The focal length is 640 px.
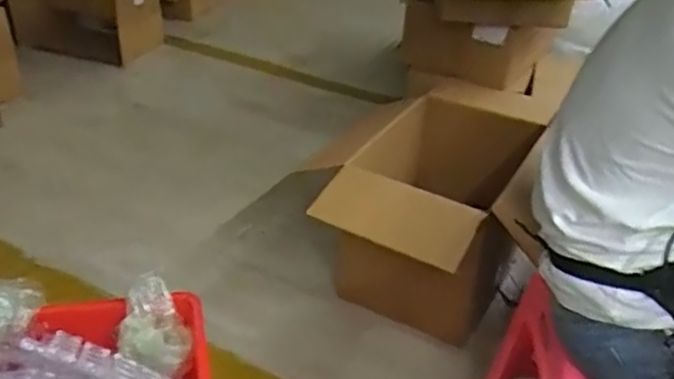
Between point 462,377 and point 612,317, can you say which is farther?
point 462,377

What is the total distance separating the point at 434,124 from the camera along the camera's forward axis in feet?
5.595

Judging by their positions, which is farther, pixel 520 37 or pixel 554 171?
pixel 520 37

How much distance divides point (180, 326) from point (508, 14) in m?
1.178

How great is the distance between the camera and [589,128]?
79.9 centimetres

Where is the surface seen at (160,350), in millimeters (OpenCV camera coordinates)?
(-312, 284, 1139)

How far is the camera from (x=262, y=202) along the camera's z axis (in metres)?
2.056

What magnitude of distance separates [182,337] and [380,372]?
1.877ft

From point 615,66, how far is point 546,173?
0.531ft

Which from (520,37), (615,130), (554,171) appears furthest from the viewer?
(520,37)

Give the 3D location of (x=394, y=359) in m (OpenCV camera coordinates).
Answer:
(0.138, 0.410, 1.555)

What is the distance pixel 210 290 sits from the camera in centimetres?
176.2

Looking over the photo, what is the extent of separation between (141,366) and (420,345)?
713 millimetres

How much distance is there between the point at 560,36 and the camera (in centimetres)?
204.4

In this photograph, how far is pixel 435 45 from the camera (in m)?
1.959

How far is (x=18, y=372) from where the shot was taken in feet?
3.343

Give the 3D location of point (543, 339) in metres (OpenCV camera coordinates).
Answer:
(0.328, 0.239, 1.026)

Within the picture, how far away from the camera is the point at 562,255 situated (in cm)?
85.7

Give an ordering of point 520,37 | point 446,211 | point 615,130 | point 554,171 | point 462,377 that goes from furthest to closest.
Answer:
point 520,37 → point 462,377 → point 446,211 → point 554,171 → point 615,130

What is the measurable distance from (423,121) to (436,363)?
62.0 centimetres

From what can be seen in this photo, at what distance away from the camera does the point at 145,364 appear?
1.145 m

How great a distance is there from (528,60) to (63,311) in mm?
1466

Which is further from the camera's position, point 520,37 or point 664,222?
point 520,37
